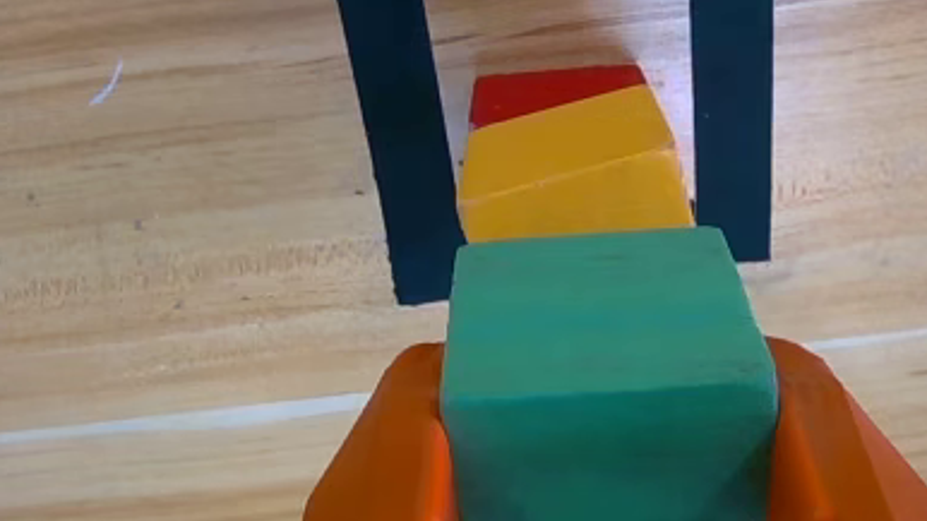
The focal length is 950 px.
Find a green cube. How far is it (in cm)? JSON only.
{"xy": [606, 399], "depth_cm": 11.1}
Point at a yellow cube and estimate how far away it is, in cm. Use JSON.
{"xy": [589, 164], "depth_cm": 16.0}
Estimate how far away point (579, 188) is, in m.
0.160
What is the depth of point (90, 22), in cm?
22.0
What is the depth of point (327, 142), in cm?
23.7
